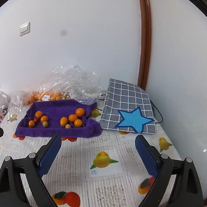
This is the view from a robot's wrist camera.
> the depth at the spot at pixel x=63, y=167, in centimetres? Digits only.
23.6
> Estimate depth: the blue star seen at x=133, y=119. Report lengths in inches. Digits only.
15.7
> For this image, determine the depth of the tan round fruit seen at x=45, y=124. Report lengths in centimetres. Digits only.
35.6
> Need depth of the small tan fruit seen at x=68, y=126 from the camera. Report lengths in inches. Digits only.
14.2
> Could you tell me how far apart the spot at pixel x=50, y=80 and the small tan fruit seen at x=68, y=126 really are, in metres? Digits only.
0.360
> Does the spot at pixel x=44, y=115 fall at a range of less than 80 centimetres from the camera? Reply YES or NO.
YES
